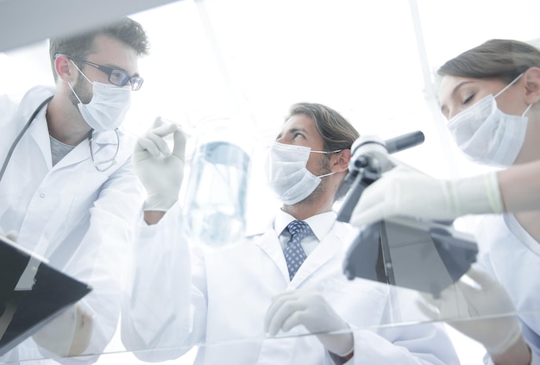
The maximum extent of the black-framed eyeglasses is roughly 6.6 inches.
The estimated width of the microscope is 6.8 inches.
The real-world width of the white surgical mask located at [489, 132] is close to 5.9 inches.
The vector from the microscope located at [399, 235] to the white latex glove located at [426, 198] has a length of 2.8 inches.
